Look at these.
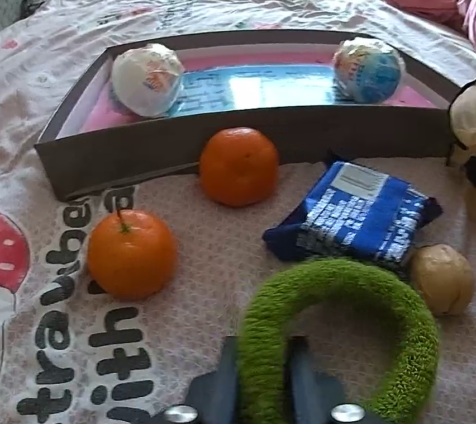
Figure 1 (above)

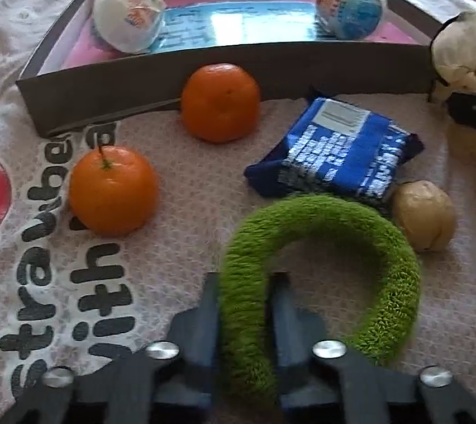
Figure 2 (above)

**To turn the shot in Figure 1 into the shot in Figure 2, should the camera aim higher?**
No

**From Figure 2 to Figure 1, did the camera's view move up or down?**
Up

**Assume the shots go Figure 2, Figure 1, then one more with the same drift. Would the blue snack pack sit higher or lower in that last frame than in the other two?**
Lower

